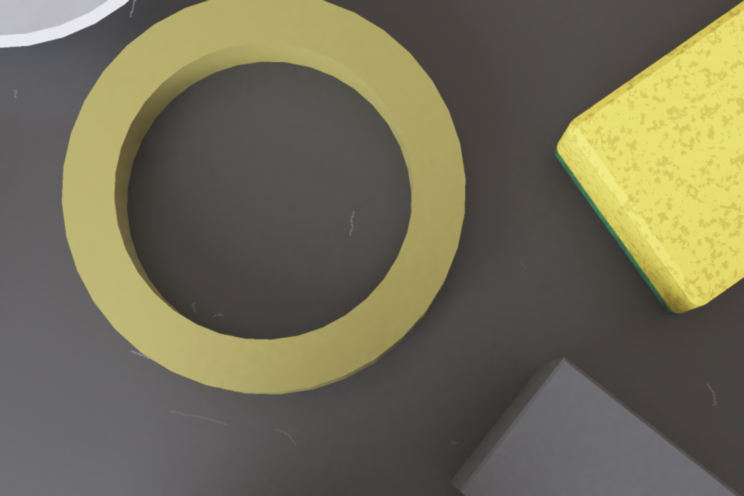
Prompt: what is distance of the point at (x=483, y=430) to the camera
A rough figure will do. Tell me briefly.
Response: The scene depth at the point at (x=483, y=430) is 488 mm.

Prompt: What is the distance between the camera and the point at (x=21, y=225)? A rough figure will do. Use a full sentence.
Response: The photo places the point at (x=21, y=225) at a depth of 494 mm.

Prompt: How far into the scene is the point at (x=664, y=256), counting from the camera? A rough figure will do. Use a full sentence.
Response: The distance from the camera to the point at (x=664, y=256) is 453 mm.

Prompt: please estimate depth for the point at (x=125, y=87)
A rough figure will do. Use a full sentence.
Response: Along the camera's viewing axis, the point at (x=125, y=87) is 473 mm out.

Prompt: Would the point at (x=125, y=35) be more than 720 mm from the camera in this shot? True or false?
Response: false

